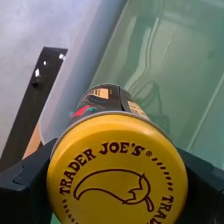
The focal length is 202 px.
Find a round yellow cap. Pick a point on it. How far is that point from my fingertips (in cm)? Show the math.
Where the fingertips would meet: at (102, 149), depth ≈ 11.0 cm
Round yellow cap: at (117, 176), depth ≈ 6.5 cm
Ahead = object depth - fingertip depth = 6.5 - 11.0 = -4.5 cm
Right of the fingertips ≈ 0.1 cm
Down from the fingertips ≈ 0.1 cm
Straight-line distance = √(ahead² + right² + down²) = √((-4.5)² + 0.1² + 0.1²) = 4.5 cm
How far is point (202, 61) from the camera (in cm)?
19.8
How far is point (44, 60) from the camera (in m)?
0.618
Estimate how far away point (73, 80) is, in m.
0.205
